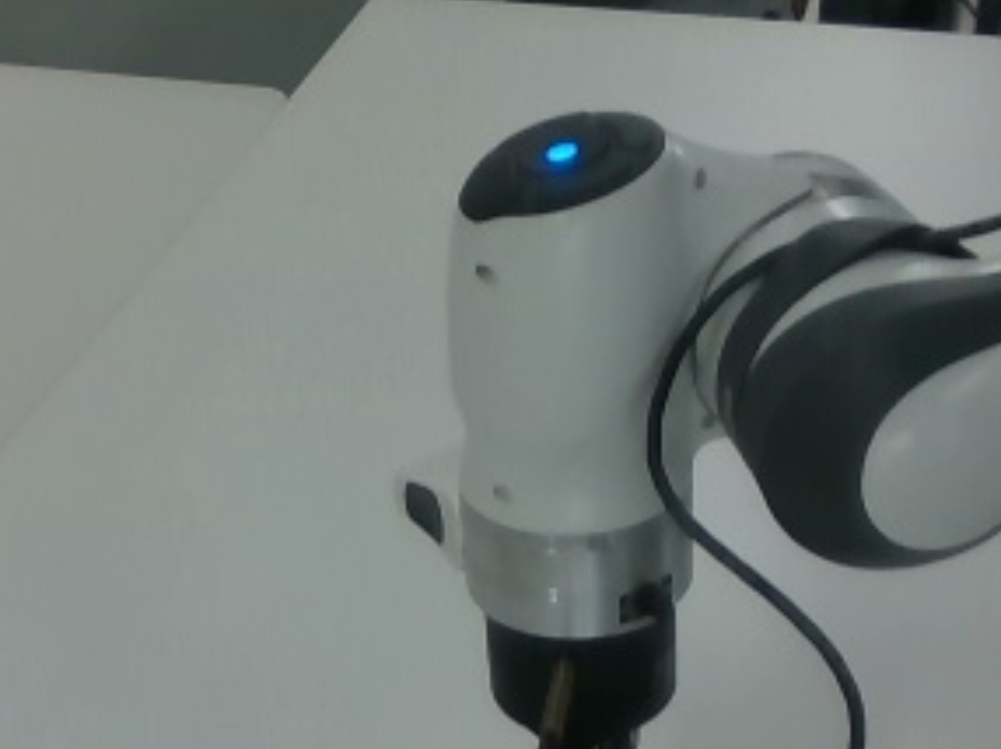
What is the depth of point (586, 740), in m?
0.825
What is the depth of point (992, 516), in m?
0.682
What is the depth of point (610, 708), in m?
0.817
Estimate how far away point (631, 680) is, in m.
0.813
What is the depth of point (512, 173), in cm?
72.1
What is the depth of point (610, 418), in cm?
73.6
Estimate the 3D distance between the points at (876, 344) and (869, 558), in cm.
7.7
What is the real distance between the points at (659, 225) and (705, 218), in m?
0.027
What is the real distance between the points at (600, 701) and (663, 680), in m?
0.030
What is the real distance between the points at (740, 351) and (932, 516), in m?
0.087
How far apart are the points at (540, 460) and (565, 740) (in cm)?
13.0
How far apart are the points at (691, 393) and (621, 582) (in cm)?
7.3
